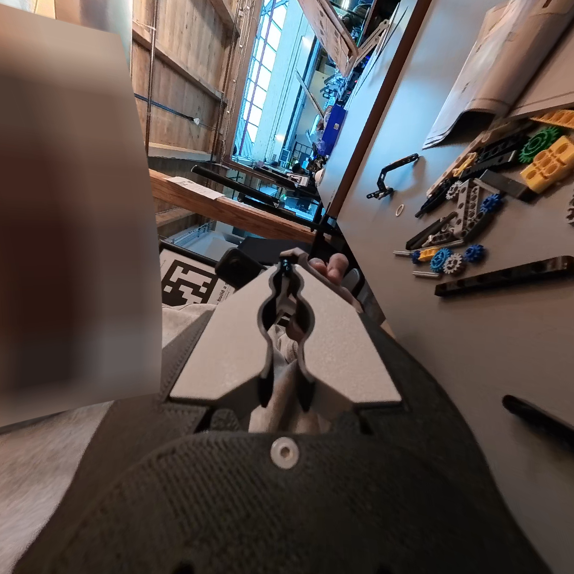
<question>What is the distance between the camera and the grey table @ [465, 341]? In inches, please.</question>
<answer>About 6.4 inches.</answer>
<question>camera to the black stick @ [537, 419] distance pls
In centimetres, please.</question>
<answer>About 10.6 centimetres.</answer>
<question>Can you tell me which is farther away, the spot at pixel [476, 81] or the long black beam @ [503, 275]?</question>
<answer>The spot at pixel [476, 81].</answer>
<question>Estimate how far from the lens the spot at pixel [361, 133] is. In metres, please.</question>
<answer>About 0.701 metres.</answer>
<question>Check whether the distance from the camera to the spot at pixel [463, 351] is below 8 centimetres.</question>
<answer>No.</answer>
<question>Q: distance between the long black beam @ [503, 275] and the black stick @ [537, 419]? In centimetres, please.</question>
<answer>About 7.8 centimetres.</answer>
